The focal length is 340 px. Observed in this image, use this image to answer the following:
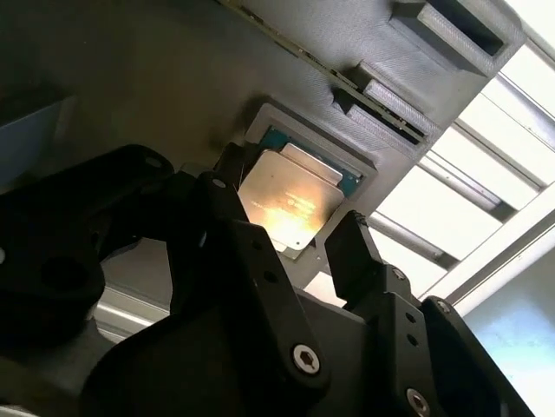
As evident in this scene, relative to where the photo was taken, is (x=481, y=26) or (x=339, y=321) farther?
(x=481, y=26)

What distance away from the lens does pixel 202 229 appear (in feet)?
0.324

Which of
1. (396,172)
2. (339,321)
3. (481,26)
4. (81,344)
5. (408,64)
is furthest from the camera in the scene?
(396,172)

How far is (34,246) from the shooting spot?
2.44 inches

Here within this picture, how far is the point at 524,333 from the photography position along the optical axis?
235mm

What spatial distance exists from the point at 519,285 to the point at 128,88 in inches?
9.52

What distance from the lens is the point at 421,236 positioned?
0.187m

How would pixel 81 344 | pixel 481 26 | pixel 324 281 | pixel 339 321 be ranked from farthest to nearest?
pixel 324 281
pixel 481 26
pixel 339 321
pixel 81 344

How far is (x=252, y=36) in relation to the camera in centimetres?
12.9

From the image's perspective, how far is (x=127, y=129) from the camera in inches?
5.76

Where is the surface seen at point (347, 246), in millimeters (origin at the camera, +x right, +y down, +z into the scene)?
(28, 15, 138)

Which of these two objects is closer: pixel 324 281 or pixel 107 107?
pixel 107 107

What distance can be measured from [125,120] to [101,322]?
14.2 centimetres

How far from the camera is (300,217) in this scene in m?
0.153

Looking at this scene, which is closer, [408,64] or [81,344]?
[81,344]

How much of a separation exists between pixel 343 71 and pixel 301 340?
0.354 feet

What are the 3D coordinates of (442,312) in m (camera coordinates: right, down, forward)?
(0.052, 0.032, 0.106)

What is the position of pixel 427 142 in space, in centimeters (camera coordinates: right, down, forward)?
(5.7, -2.5, 12.9)

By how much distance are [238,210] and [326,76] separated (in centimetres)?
7.0

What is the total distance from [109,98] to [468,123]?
157mm

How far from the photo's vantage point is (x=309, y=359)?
0.210 feet

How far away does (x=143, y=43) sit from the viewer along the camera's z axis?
13.0cm
